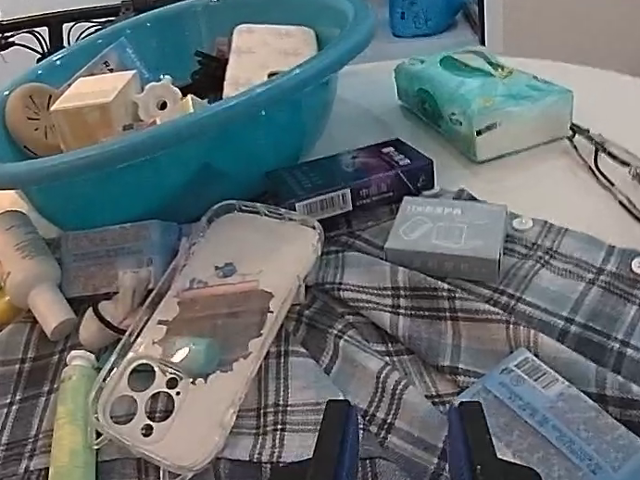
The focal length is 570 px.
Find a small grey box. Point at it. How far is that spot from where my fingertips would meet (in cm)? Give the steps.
Where the fingertips would meet: pixel (399, 427), depth ≈ 12.9 cm
Small grey box: pixel (443, 234), depth ≈ 30.6 cm
Ahead = object depth − fingertip depth = 30.6 − 12.9 = 17.7 cm
Right of the fingertips ≈ 2.5 cm
Down from the fingertips ≈ -5.6 cm
Total distance = √(ahead² + right² + down²) = √(17.7² + 2.5² + (-5.6)²) = 18.7 cm
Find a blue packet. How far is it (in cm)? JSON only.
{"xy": [563, 450], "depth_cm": 19.1}
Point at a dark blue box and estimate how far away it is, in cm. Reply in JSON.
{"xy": [353, 181], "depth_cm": 33.5}
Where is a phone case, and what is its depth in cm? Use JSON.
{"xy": [206, 338], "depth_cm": 26.7}
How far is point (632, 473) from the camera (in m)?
0.18
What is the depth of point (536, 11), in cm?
144.2
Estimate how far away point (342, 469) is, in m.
0.09
